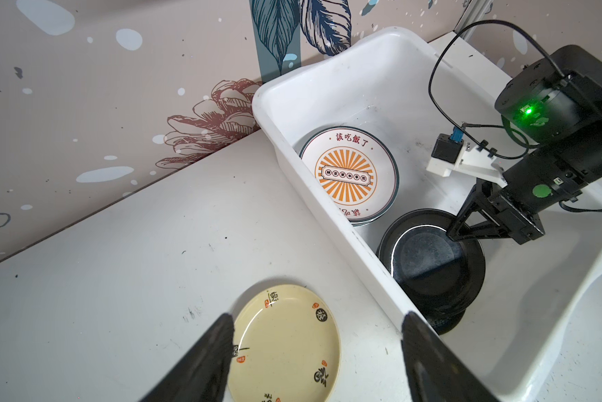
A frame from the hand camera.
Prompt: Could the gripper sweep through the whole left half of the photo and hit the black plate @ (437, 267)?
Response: no

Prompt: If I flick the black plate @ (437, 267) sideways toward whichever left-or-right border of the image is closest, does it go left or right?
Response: right

